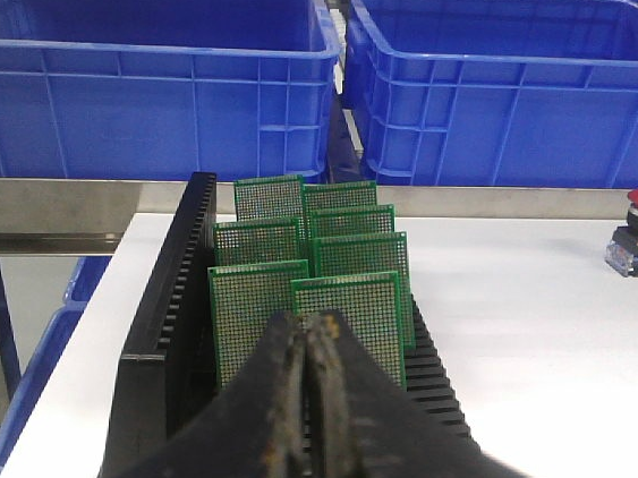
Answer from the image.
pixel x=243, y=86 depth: 0.545 meters.
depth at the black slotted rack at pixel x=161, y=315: 0.282 meters.
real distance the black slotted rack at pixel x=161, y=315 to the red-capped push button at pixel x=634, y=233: 0.449 meters.
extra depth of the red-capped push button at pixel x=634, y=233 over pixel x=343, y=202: 0.086 meters.
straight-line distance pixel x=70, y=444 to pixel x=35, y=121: 0.356 meters.
